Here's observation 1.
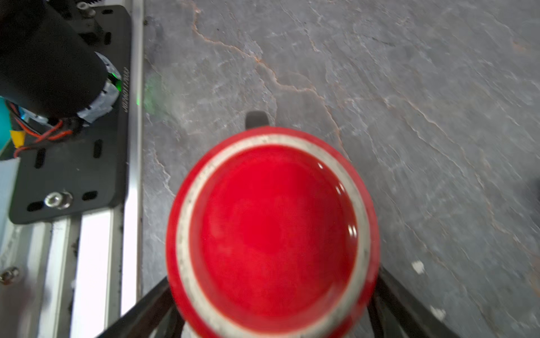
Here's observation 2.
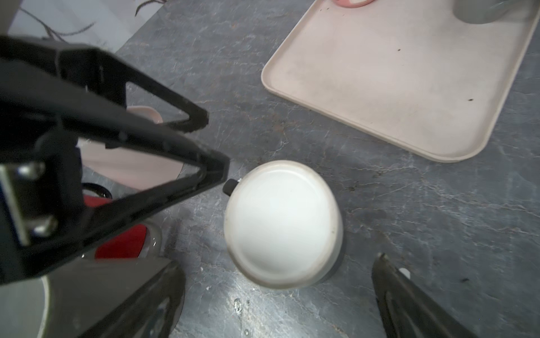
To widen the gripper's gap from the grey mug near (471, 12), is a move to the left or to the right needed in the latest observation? left
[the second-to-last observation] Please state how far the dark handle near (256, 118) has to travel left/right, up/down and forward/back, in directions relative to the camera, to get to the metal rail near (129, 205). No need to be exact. left: 10 centimeters / down: 7 centimeters / back: 3 centimeters
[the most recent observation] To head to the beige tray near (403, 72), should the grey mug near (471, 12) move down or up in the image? down
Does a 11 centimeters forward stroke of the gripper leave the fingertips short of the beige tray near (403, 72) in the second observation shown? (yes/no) yes
